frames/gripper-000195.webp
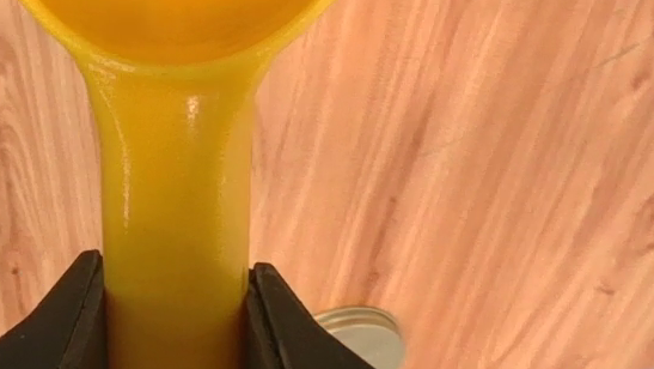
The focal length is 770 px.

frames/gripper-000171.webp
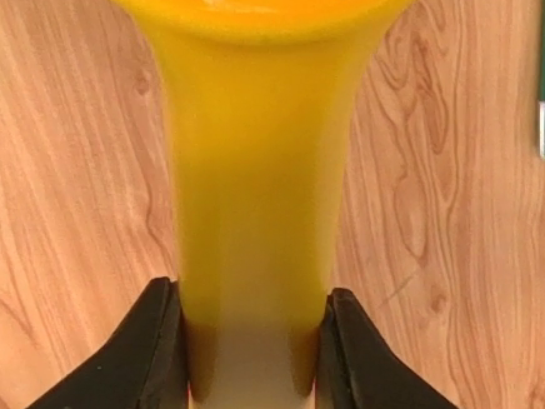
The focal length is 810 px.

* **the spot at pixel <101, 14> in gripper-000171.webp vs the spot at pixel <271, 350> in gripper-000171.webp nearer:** The spot at pixel <271, 350> in gripper-000171.webp.
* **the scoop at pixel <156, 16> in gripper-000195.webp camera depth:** 11 centimeters.
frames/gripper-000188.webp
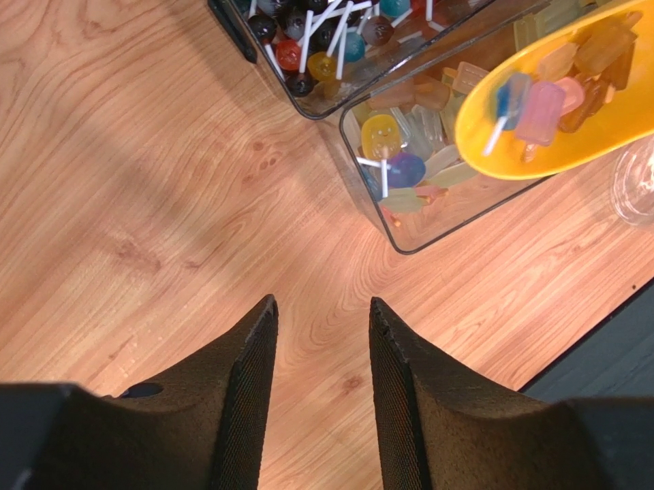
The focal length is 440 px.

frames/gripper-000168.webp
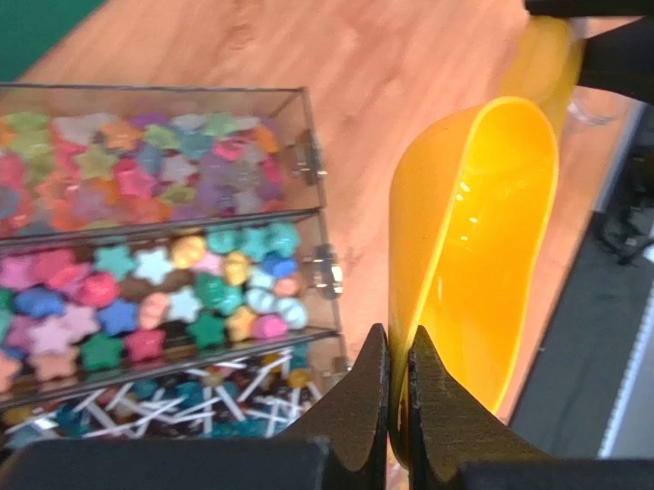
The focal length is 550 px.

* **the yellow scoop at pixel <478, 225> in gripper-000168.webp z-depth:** 19 centimeters.
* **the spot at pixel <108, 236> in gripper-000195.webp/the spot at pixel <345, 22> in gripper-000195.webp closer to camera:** The spot at pixel <108, 236> in gripper-000195.webp.
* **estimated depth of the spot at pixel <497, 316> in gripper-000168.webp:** 18 centimeters.
